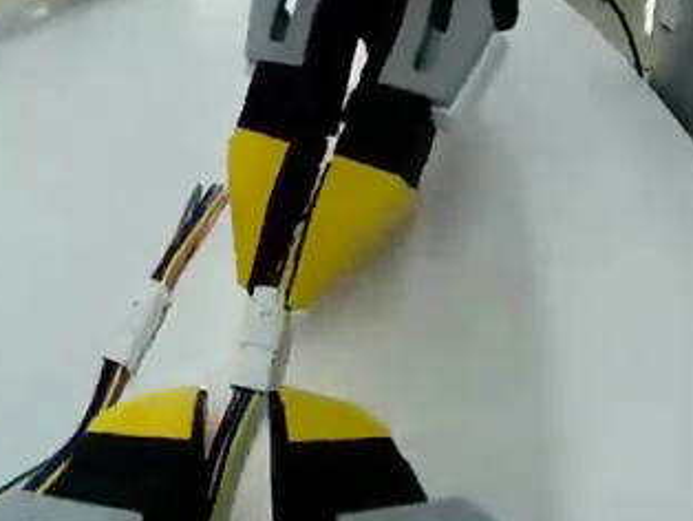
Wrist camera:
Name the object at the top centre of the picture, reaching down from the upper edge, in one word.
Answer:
Gripper
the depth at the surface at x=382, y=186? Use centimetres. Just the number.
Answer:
12.3
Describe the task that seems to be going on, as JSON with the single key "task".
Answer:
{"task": "handling wire harness connectors with two grippers"}
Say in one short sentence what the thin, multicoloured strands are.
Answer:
They are bundled electrical wires.
